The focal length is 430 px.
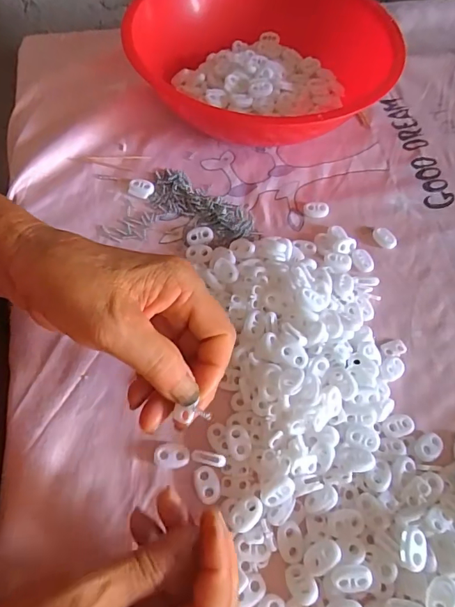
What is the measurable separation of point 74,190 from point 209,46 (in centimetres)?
22.1

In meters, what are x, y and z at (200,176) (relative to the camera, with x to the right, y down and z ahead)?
(-0.025, -0.119, 0.405)

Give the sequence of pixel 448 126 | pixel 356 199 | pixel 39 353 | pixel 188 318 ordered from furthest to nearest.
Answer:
pixel 448 126, pixel 356 199, pixel 39 353, pixel 188 318

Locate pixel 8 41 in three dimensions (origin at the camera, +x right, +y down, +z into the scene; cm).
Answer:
(-34.0, -40.7, 67.2)

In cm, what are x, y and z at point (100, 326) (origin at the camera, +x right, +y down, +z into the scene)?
(-6.1, 1.1, 20.7)

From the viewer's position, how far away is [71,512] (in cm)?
26.2

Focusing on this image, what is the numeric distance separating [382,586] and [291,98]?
1.255ft

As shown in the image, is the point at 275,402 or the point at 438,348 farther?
the point at 438,348

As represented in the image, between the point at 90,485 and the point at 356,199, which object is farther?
the point at 356,199

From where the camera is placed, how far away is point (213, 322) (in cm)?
23.9

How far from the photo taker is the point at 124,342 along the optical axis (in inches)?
8.24

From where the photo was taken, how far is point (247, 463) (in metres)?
0.278

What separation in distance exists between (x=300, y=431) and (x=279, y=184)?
0.229 metres

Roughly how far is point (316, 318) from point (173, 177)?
18.8 cm

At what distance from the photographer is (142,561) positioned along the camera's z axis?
206 mm

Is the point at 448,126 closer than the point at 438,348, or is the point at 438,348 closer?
the point at 438,348

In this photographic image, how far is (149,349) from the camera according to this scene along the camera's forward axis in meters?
0.214

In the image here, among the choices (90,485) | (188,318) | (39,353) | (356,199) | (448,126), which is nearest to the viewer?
(188,318)

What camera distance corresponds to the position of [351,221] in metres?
0.386

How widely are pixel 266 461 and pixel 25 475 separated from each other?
0.494ft

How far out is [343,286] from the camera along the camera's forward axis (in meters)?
0.338

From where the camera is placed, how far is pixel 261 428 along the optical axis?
28.7 centimetres

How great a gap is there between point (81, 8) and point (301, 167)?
48.9cm
